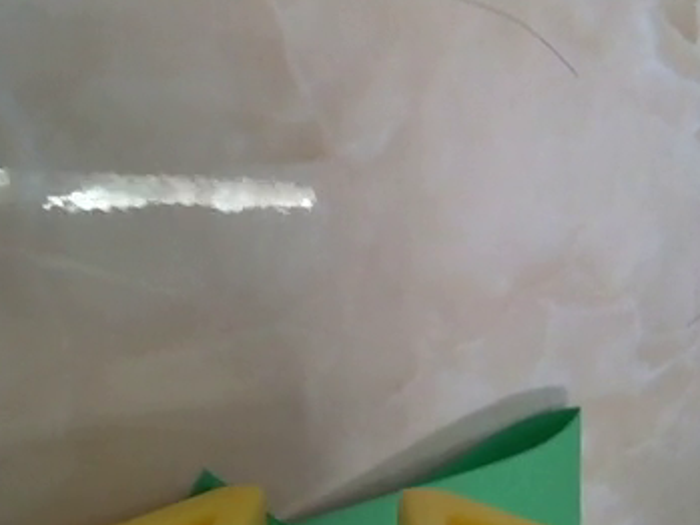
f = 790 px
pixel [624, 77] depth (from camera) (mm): 130
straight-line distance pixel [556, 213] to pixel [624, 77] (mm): 27
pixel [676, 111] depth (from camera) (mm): 142
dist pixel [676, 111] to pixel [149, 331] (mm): 105
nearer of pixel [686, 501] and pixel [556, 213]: pixel [556, 213]
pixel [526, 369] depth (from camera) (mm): 125
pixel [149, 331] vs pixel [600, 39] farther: pixel [600, 39]
